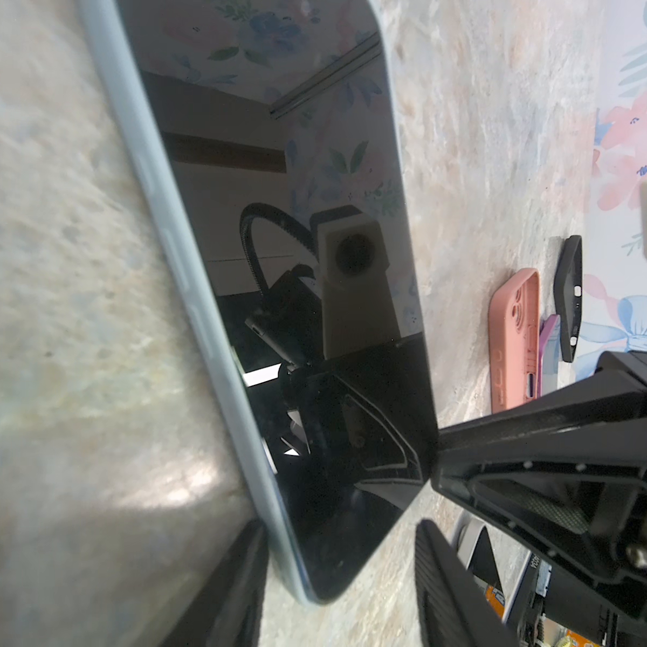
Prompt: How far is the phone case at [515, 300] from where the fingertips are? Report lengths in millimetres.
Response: 202 millimeters

